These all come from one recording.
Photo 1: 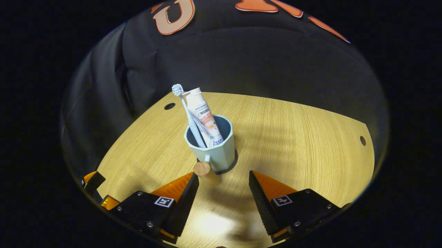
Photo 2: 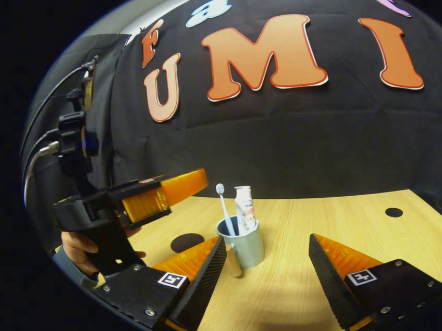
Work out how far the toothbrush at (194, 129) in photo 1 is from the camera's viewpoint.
Somewhere near 17.7cm.
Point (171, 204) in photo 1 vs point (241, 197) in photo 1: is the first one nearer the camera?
yes
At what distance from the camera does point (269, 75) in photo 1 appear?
Somewhere near 32.2cm.
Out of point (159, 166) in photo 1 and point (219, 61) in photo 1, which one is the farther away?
Point (219, 61) in photo 1, I'd say.
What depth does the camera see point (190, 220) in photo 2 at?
That's 51.6cm.
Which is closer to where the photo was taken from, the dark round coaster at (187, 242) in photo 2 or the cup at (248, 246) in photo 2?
That's the cup.
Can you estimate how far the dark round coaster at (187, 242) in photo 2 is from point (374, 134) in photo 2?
Roughly 59.6cm.
